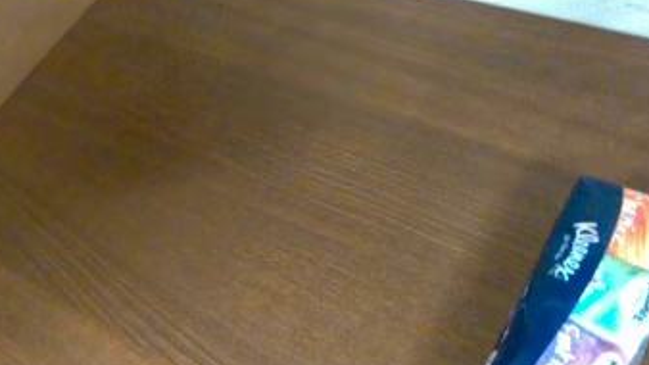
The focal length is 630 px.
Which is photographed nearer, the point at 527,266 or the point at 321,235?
the point at 527,266

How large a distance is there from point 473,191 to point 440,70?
0.420 ft

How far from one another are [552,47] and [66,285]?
45.6cm

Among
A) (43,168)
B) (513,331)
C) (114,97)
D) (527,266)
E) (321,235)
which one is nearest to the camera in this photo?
(513,331)

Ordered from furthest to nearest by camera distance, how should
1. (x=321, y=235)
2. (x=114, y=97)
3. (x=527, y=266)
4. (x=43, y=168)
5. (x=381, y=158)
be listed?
(x=114, y=97) > (x=43, y=168) > (x=381, y=158) > (x=321, y=235) > (x=527, y=266)

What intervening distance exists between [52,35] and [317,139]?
32.9 cm

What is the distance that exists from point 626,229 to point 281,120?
284 millimetres

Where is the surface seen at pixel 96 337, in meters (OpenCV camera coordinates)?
(-0.177, 0.120, 0.459)

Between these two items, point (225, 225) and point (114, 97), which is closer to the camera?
point (225, 225)

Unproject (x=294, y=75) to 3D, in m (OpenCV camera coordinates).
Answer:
(-0.029, -0.098, 0.589)

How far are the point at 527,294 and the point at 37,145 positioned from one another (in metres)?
0.455

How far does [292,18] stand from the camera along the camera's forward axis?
2.078 ft

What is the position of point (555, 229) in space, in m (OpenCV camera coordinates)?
(0.145, 0.031, 0.418)

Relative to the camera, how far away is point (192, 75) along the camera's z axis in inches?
23.88

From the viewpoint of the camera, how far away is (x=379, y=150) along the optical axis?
0.528 metres

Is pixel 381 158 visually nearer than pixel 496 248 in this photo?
No

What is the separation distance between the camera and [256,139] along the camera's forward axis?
1.806ft

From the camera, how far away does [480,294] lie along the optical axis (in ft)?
1.471

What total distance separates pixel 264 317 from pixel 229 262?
0.185ft

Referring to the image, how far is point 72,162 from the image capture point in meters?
0.563

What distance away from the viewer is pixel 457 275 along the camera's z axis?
458 mm

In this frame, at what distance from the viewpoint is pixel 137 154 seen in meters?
0.559

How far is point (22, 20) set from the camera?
1.992ft
